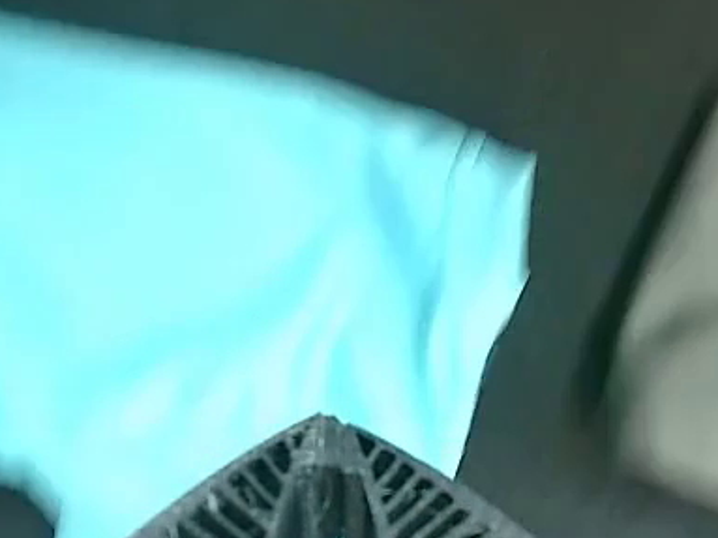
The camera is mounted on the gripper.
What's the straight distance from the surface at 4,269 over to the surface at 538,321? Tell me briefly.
roughly 201 mm
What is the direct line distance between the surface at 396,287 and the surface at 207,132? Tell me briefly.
Just about 94 mm.
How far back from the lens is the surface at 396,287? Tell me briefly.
Around 329 mm.
